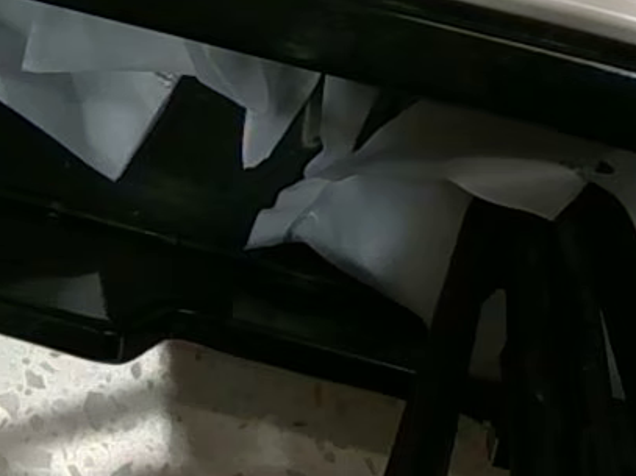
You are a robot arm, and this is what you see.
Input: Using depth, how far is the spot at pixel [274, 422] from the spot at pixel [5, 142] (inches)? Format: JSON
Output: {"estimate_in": 2.5}
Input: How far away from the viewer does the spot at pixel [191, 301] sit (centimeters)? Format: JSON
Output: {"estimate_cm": 13.5}
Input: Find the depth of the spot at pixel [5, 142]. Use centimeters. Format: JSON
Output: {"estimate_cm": 16.5}
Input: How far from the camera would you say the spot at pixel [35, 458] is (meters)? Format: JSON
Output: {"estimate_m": 0.186}
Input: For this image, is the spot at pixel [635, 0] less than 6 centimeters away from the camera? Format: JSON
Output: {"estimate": false}
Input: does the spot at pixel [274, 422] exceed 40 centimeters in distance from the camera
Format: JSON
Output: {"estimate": false}
